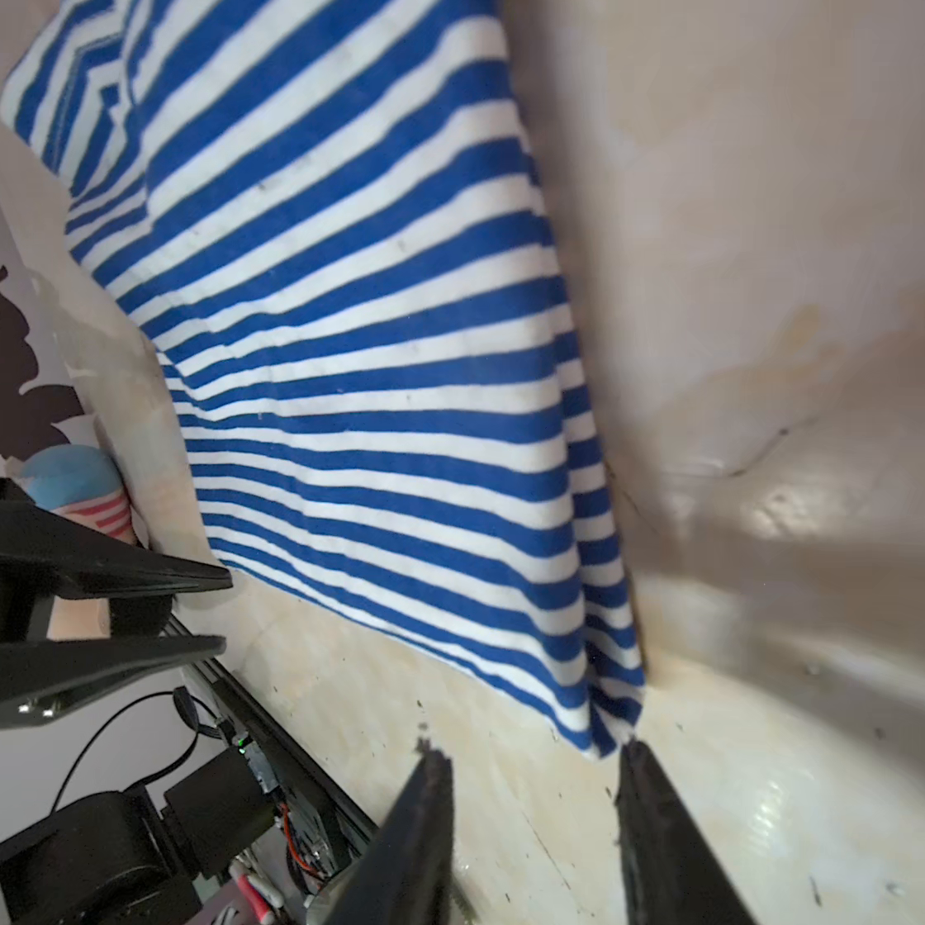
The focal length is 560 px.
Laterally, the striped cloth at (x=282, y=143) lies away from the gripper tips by 5 centimetres to the left.
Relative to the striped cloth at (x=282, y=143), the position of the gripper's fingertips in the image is lower.
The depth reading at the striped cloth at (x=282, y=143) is 10 centimetres.
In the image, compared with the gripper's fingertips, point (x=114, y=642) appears higher.
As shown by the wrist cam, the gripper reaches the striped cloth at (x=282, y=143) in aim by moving up.
